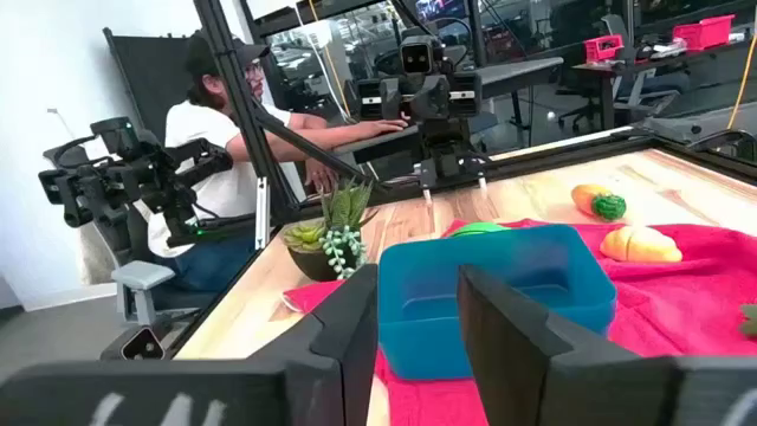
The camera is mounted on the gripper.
Prompt: Calculate the end-effector-frame translation, excluding approach, that aligns the gripper with the red cloth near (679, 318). [inches] Leave out the unit. Positive means left and up.
Response: -8.9, -5.2

Prompt: Tell me the along-axis distance from the gripper's tips to the red cloth. [inches] Leave out the unit.
Response: 6.4

